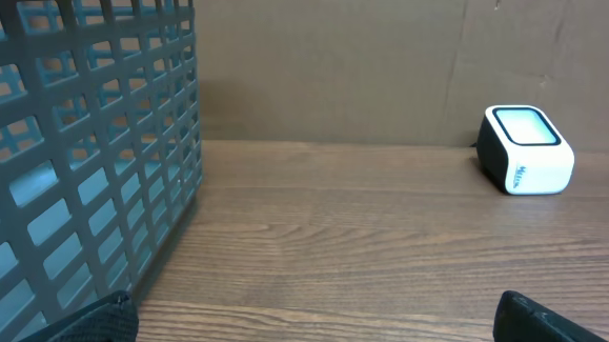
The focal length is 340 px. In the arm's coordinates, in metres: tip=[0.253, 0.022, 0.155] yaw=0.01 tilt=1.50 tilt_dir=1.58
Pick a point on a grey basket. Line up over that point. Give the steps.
Grey basket: at (88, 158)
Going straight down, the gripper lands: below the picture
Gap right in the picture ≈ -0.130 m
Gap up in the picture ≈ 0.113 m
Picture right, in the arm's axes = (cos(yaw), sin(yaw)) = (cos(0.01), sin(0.01)) = (1.000, 0.010)
Picture up, in the arm's axes = (-sin(yaw), cos(yaw)) = (-0.010, 1.000)
Move = gap right × picture right + gap up × picture up = -0.130 × (1.000, 0.010) + 0.113 × (-0.010, 1.000) = (-0.131, 0.112) m
New position = tip + move = (0.253, 0.022) + (-0.131, 0.112) = (0.122, 0.134) m
Distance to move = √((-0.131)² + 0.112²) = 0.172 m
Lined up already (within 0.02 m)? 0.172 ≥ 0.02, so no
